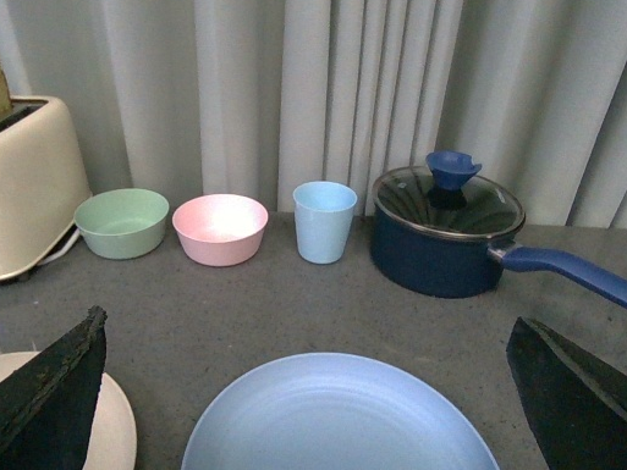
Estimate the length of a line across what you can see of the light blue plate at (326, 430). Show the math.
Actual size ≈ 21.3 cm
Edge pixels: (193, 430), (476, 430)
Size in the image = 476 − 193 = 283 px
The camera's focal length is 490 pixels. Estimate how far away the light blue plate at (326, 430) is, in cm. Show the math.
Depth = focal length × actual size ÷ size in the image = 490 × 21.3 ÷ 283 = 36.9 cm
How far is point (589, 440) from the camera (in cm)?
7.8
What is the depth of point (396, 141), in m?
0.630
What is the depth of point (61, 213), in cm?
61.1
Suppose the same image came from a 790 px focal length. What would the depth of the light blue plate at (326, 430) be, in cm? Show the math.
Depth = focal length × actual size ÷ size in the image = 790 × 21.3 ÷ 283 = 59.5 cm
